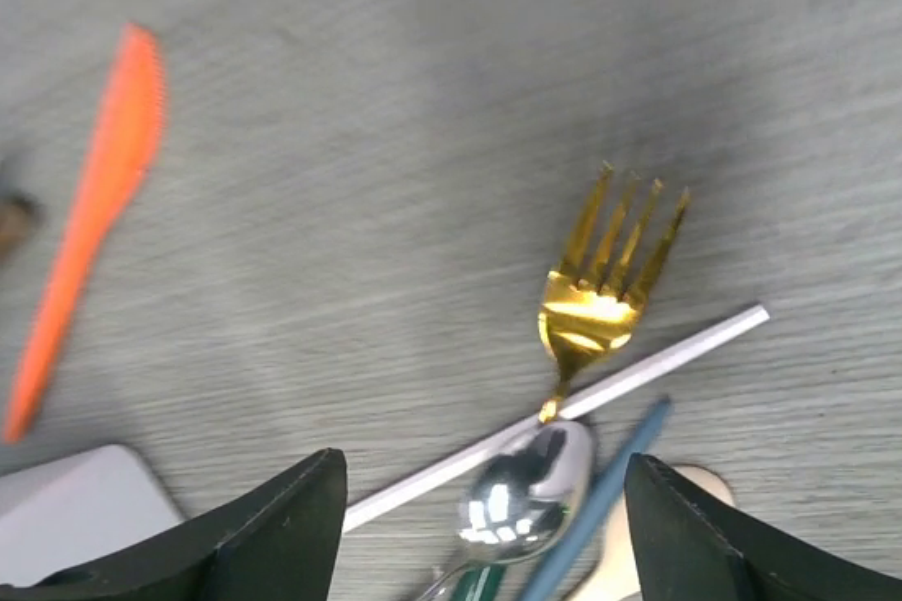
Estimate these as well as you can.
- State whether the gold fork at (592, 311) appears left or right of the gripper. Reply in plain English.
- In this image, the gold fork at (592, 311) sits on the gripper's right.
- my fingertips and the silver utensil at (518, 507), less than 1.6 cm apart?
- no
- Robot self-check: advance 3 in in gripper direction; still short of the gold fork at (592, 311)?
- no
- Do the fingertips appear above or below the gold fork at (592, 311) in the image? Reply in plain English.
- In the image, the fingertips are below the gold fork at (592, 311).
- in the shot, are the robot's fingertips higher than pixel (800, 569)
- Yes.
